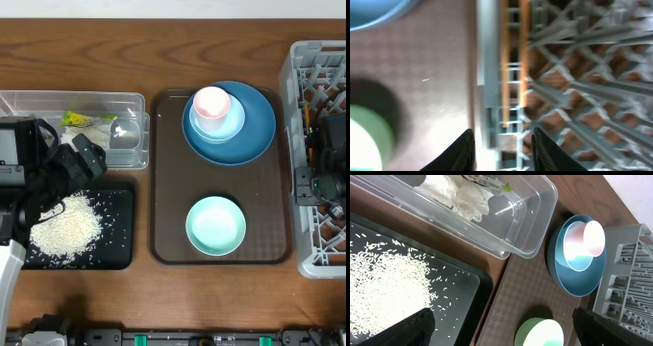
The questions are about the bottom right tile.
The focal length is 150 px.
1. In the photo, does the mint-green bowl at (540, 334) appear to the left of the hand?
No.
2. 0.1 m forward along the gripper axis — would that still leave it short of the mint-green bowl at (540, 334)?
Yes.
